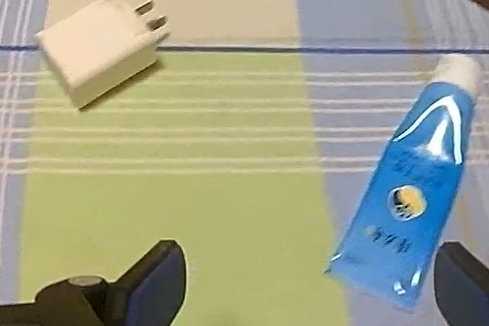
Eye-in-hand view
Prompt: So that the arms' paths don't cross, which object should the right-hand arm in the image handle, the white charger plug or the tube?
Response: the tube

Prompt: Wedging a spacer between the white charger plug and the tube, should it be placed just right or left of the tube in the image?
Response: left

